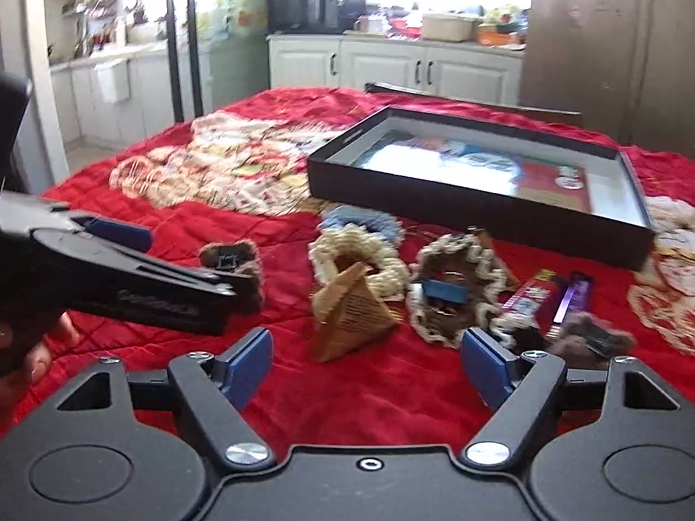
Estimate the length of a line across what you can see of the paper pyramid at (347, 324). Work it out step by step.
True size ~ 3.9 cm
Endpoints: (325, 286), (360, 346)
Size in pixels = sqrt((360 - 325)**2 + (346 - 286)**2) = 69 px
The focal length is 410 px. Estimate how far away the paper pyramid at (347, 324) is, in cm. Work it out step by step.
Depth = focal length * true size / size in pixels = 410 * 3.9 / 69 = 23.2 cm
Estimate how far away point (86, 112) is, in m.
2.86
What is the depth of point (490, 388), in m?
0.10
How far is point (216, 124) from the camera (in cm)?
60.7
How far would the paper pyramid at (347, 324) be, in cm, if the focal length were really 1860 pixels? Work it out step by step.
Depth = focal length * true size / size in pixels = 1860 * 3.9 / 69 = 105.1 cm
